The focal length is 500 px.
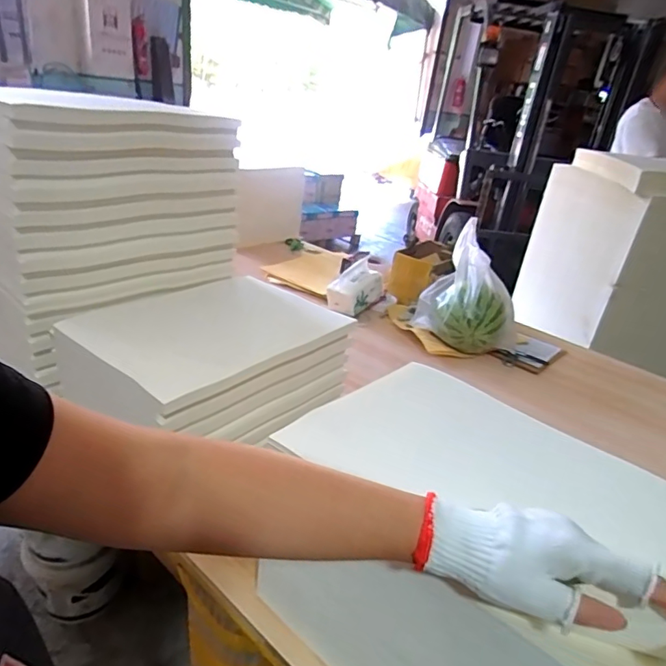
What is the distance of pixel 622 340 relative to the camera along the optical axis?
2174 millimetres

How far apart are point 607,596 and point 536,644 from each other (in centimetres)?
6.2

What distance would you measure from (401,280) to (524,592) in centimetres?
122.5

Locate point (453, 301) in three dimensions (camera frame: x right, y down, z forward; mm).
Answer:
(293, -74, 1231)

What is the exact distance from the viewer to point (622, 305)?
2100mm

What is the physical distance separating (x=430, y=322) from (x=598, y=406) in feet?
1.40

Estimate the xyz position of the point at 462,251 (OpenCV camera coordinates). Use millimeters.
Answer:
(337, -210, 1325)

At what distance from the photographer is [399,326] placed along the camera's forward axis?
4.386 ft

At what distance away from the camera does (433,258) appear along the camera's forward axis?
1591 millimetres

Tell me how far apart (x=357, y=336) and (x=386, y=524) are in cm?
96.8

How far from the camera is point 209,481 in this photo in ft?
1.11

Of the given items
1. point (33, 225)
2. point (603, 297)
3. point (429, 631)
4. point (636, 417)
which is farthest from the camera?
point (603, 297)

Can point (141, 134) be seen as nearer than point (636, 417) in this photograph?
Yes

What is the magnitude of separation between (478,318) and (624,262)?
1.14 metres

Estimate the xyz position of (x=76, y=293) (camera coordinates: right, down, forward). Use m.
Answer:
(-0.395, -0.060, 0.766)

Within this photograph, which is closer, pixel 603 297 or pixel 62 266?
pixel 62 266

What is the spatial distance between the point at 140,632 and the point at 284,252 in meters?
1.30

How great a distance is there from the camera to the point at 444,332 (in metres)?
1.24

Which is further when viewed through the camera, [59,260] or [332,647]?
[59,260]

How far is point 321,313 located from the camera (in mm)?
840

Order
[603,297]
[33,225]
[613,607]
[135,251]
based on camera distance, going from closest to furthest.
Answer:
[613,607] → [33,225] → [135,251] → [603,297]

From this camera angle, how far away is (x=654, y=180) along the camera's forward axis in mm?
1813

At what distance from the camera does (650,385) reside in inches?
48.27
